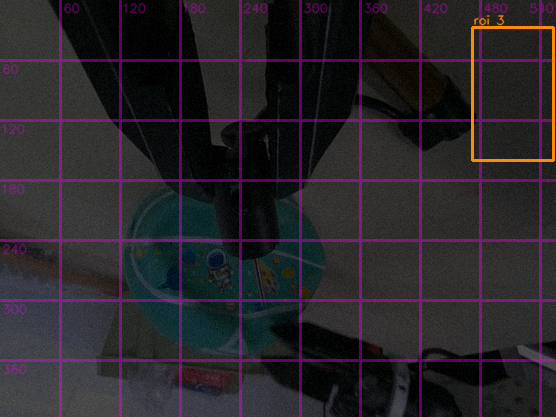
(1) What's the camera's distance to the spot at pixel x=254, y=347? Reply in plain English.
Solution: Roughly 27.8 cm from the viewpoint.
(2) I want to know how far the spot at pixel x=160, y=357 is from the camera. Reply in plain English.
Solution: Looks like 50.1 cm.
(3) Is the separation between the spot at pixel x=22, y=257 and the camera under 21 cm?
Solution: No
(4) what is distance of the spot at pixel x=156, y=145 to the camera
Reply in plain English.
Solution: Around 6.9 cm.
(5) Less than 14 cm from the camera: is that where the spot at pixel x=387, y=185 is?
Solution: No
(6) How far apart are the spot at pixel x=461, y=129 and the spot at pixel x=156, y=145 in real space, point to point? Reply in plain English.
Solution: Roughly 23.0 cm in a straight line.
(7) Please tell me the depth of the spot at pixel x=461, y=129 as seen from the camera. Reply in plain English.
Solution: That's 23.6 cm.
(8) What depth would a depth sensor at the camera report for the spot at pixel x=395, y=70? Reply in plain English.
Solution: Estimated at 20.7 cm.
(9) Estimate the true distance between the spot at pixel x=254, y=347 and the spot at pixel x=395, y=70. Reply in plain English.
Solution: Around 22.8 cm.
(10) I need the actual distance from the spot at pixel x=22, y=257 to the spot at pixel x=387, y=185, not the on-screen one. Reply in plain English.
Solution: I'd say 49.4 cm.
